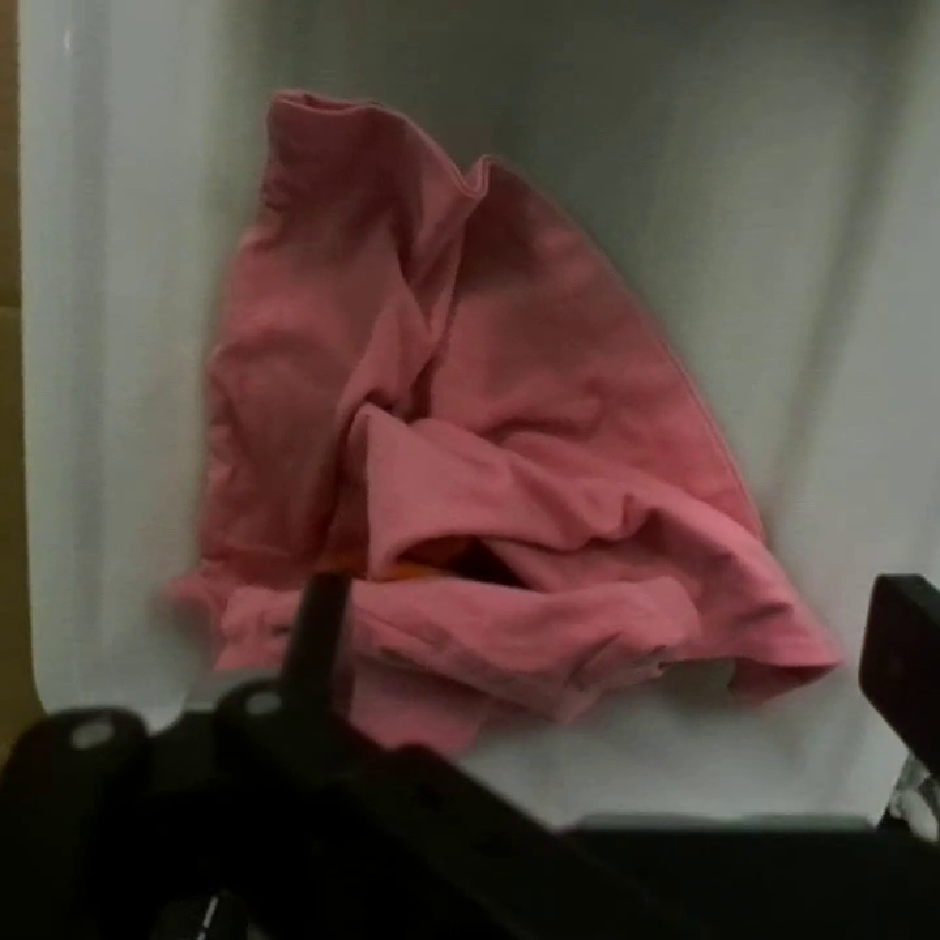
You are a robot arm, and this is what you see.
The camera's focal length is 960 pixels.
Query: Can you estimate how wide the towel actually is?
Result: About 19.8 cm.
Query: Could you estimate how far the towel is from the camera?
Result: About 29.6 cm.
